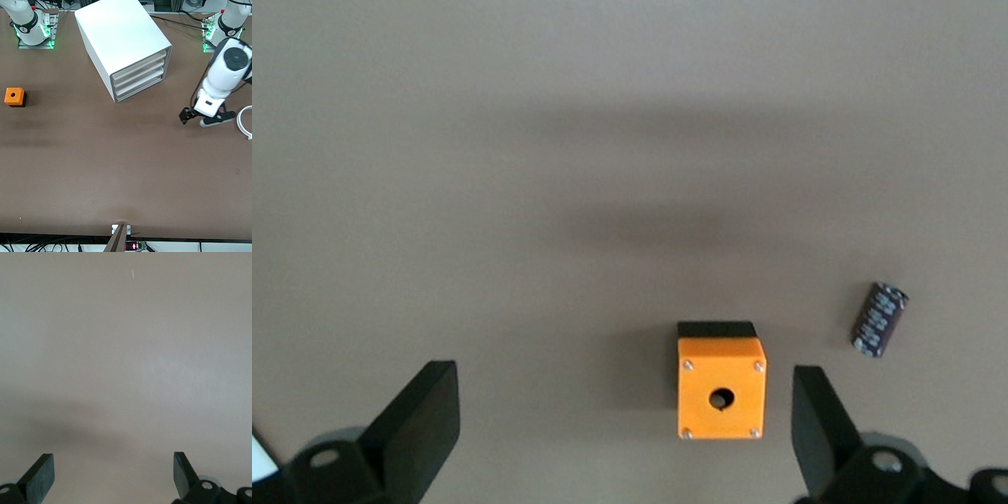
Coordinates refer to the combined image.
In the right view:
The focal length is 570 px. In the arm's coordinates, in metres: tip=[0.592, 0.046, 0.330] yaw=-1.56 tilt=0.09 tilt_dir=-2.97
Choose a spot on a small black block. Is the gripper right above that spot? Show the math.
Small black block: at (879, 321)
Where the gripper would land: (646, 163)
Offset right in the image ≈ 0.203 m
Offset up in the image ≈ -0.144 m
Image right, in the arm's axes = (cos(yaw), sin(yaw)) = (cos(-1.56), sin(-1.56)) = (0.011, -1.000)
Image up, in the arm's axes = (-sin(yaw), cos(yaw)) = (1.000, 0.011)
Move = offset right × image right + offset up × image up = 0.203 × (0.011, -1.000) + (-0.144) × (1.000, 0.011) = (-0.142, -0.205) m
Target = tip + move = (0.592, 0.046) + (-0.142, -0.205) = (0.450, -0.159) m
Length of the move = √((-0.142)² + (-0.205)²) = 0.249 m
Lined up (within 0.02 m)? 0.249 ≥ 0.02, so no
